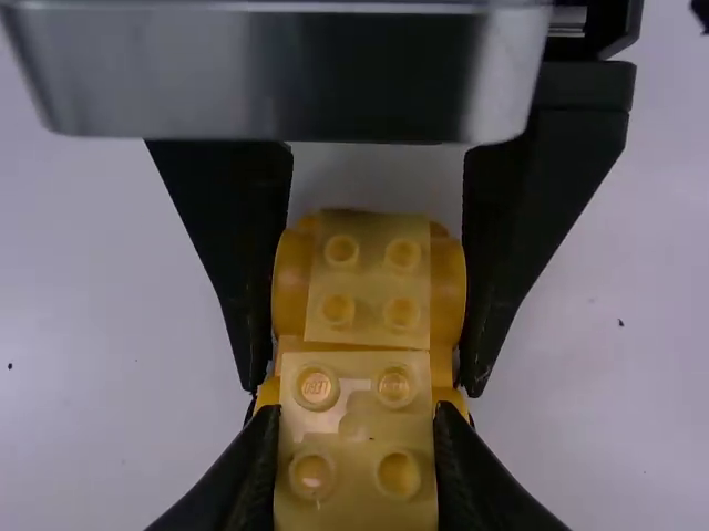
closer to camera (pixel (139, 416) vs pixel (213, 228))	pixel (213, 228)
closer to camera (pixel (432, 204) vs pixel (441, 330))	pixel (441, 330)
closer to camera (pixel (469, 337) vs pixel (632, 298))	pixel (469, 337)
